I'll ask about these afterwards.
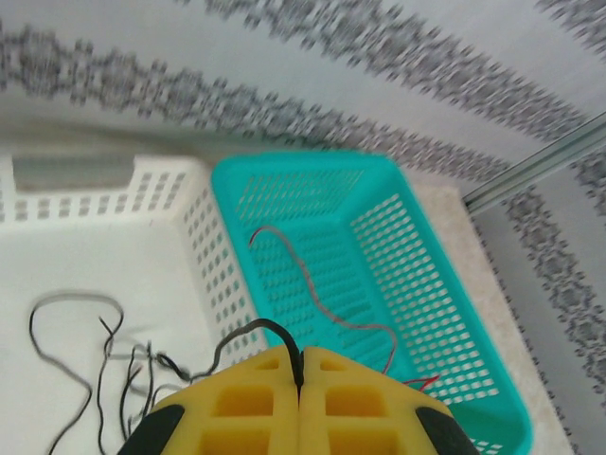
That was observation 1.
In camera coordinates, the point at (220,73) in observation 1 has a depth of 36 cm.
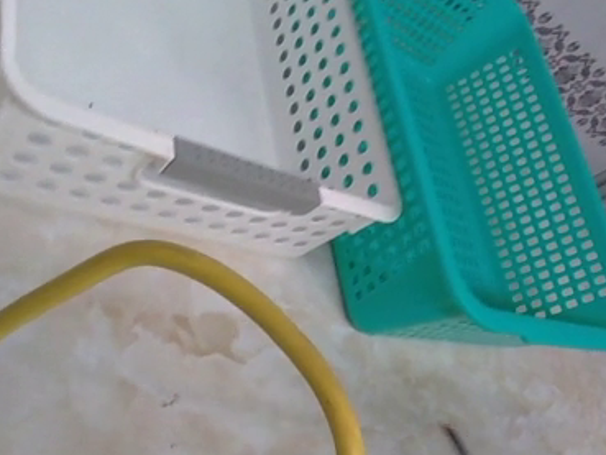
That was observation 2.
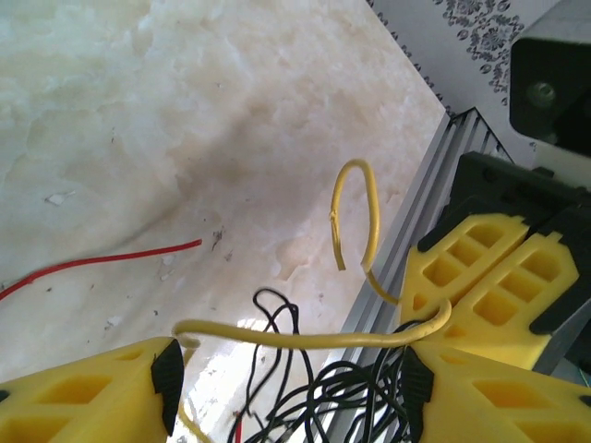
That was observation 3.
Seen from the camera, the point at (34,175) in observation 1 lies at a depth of 26 cm.
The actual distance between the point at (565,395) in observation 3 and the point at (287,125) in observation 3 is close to 29 cm.
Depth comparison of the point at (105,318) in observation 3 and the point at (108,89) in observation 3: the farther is the point at (108,89) in observation 3.
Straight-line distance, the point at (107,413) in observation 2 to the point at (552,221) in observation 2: 40 cm.
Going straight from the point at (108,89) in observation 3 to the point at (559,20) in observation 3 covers 25 cm.
